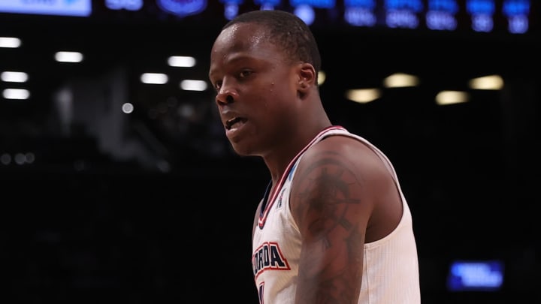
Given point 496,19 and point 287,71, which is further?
point 496,19

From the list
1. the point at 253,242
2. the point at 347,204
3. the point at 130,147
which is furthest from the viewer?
the point at 130,147

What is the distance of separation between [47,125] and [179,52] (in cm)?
131

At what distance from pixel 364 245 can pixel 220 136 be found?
1187 cm

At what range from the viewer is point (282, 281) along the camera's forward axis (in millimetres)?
3523

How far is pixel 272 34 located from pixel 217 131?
38.2ft

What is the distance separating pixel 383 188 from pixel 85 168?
11.0 meters

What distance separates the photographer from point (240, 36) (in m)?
3.62

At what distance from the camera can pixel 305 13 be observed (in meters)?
11.7

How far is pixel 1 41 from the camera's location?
1339cm

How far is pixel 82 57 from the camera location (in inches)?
582

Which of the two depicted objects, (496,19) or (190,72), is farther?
(190,72)

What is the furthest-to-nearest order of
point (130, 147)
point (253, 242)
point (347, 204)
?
point (130, 147) → point (253, 242) → point (347, 204)

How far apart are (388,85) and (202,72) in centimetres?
237

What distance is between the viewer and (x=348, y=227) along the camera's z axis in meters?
3.17

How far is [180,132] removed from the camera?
49.6 ft

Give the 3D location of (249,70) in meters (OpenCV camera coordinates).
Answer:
(-0.04, -0.17, 3.59)

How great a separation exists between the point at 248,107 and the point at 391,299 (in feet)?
1.70

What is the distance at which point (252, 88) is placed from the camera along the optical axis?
3592 mm

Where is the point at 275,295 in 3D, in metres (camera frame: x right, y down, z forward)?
(0.01, 0.30, 3.57)

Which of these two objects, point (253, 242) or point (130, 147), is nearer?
point (253, 242)

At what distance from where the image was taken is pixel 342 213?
3168 millimetres

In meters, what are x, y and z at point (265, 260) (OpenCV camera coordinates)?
(-0.01, 0.23, 3.59)
